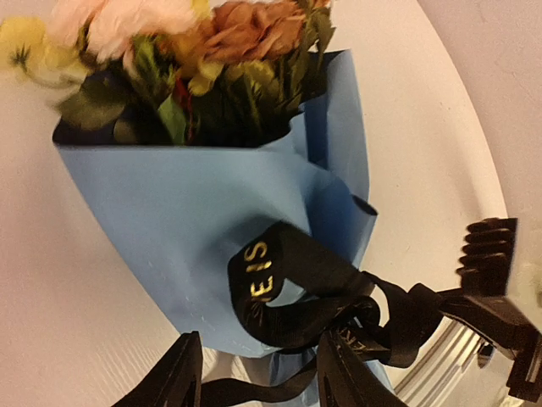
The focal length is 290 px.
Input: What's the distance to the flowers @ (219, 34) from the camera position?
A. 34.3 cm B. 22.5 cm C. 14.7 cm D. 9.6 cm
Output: C
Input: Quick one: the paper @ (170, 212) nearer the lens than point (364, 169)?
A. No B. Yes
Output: B
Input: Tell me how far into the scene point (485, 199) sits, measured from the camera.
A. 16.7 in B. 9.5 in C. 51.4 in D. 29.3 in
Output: A
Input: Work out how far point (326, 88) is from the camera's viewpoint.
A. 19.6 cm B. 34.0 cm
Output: A
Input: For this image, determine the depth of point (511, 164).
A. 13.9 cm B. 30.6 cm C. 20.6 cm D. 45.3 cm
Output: D
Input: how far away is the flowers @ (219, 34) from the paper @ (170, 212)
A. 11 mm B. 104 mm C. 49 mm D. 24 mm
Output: B
